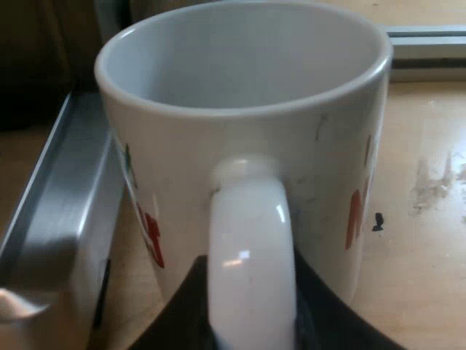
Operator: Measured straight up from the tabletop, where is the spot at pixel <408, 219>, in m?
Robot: 0.000 m
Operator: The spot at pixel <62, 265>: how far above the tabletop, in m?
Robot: 0.051 m
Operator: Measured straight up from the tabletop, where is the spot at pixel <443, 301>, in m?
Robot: 0.000 m
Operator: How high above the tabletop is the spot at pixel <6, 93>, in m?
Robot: 0.058 m
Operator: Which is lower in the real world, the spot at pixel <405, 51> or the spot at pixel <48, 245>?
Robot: The spot at pixel <405, 51>
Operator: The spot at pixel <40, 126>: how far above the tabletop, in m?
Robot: 0.057 m
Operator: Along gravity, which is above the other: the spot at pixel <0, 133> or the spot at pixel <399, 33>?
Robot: The spot at pixel <0, 133>
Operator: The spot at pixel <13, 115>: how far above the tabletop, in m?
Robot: 0.057 m
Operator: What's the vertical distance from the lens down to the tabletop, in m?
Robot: 0.183 m
